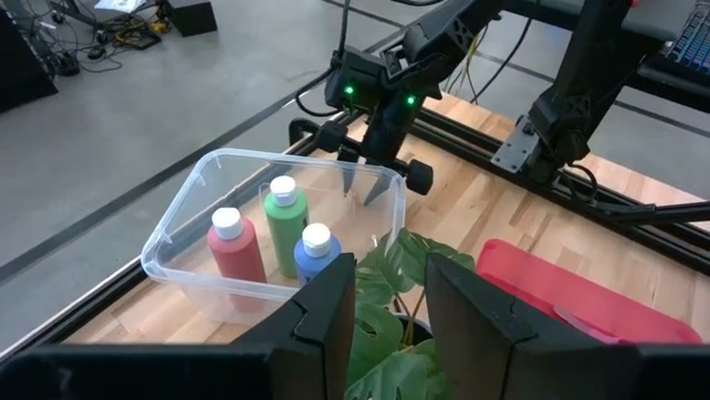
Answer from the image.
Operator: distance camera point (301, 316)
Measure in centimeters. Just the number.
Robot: 6.7
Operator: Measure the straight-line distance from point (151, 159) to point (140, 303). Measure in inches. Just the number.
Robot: 67.0
